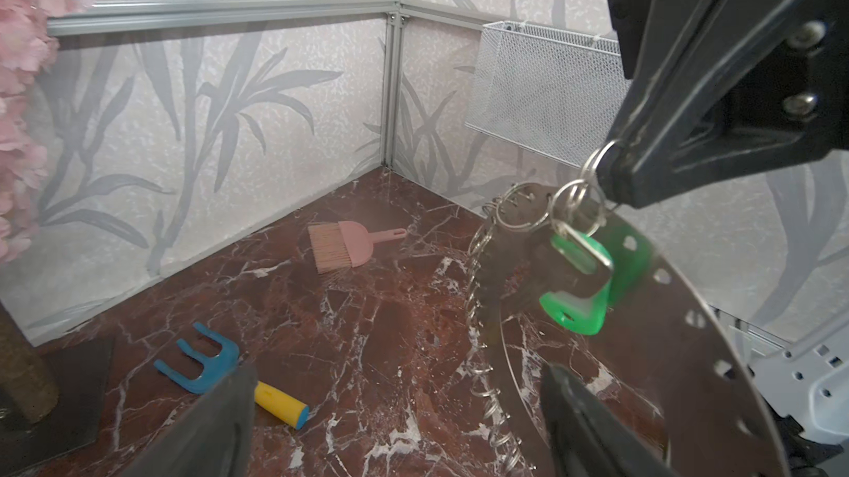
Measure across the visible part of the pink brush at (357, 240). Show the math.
True size ≈ 19.7 cm
Endpoints: (312, 250), (406, 231)
Size in pixels = √((406 - 312)² + (250 - 231)²) = 96 px
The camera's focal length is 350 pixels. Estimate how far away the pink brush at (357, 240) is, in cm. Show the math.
Depth = focal length × true size / size in pixels = 350 × 19.7 / 96 = 71.8 cm
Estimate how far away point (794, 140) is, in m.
0.112
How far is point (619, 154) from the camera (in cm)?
10.7
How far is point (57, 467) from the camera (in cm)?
37.7
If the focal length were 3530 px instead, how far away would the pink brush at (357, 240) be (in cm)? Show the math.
Depth = focal length × true size / size in pixels = 3530 × 19.7 / 96 = 724.4 cm
